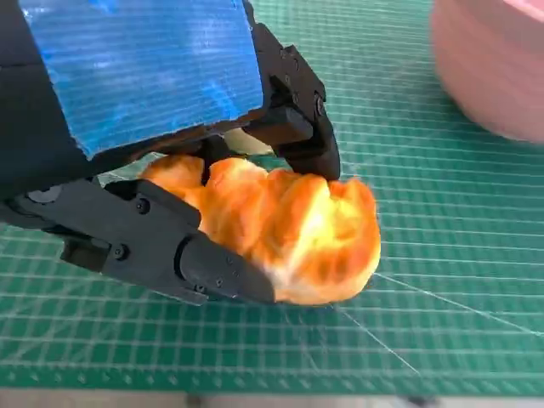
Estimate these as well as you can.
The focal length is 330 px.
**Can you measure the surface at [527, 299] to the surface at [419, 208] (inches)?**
Around 2.9in, point to point.

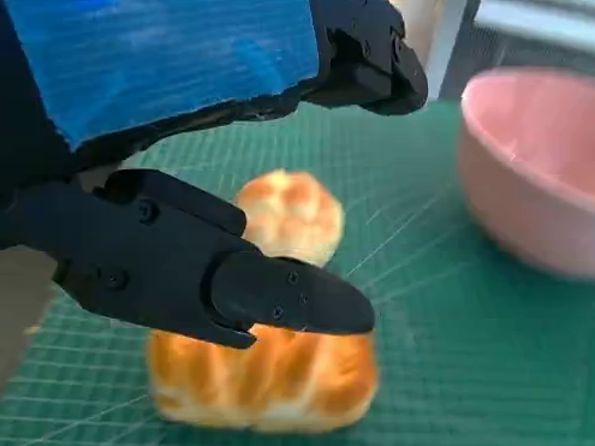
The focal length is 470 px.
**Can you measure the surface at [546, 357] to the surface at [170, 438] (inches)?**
Around 8.8in, point to point.

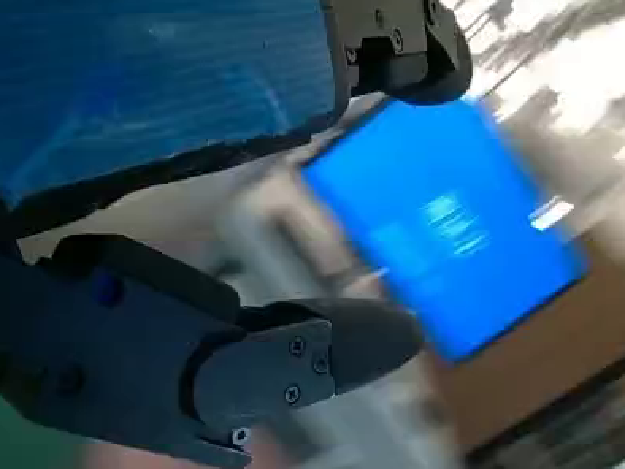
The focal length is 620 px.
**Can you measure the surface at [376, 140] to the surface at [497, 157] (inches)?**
Around 9.9in, point to point.

